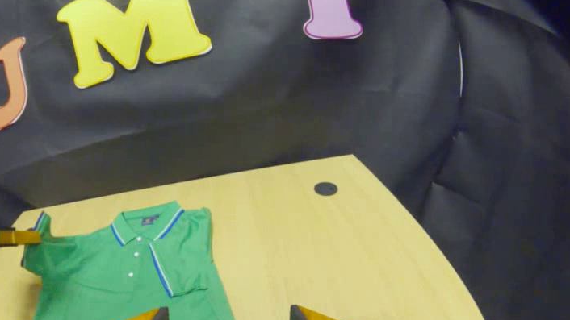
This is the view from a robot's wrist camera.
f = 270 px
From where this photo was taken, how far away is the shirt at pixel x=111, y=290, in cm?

Roughly 31.4 cm.

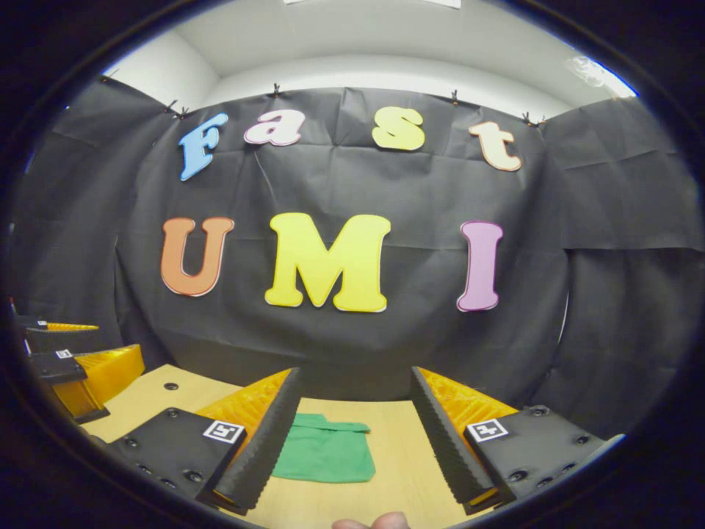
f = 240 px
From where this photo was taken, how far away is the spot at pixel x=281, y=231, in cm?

Roughly 67.8 cm.

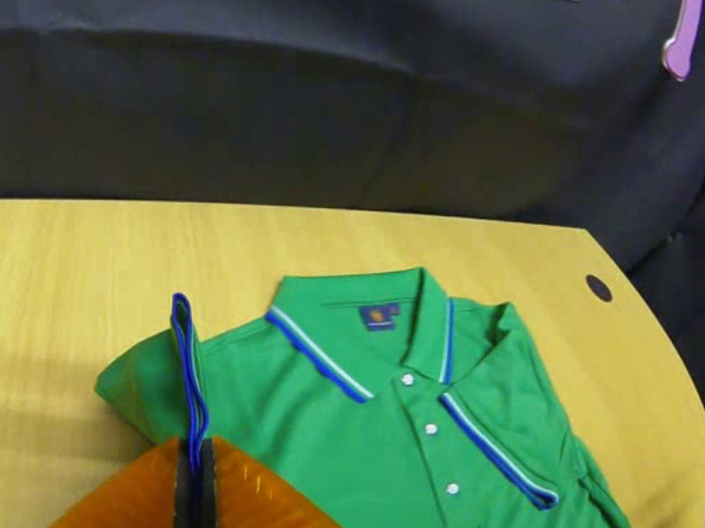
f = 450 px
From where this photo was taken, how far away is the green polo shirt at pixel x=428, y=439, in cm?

Roughly 27.2 cm.

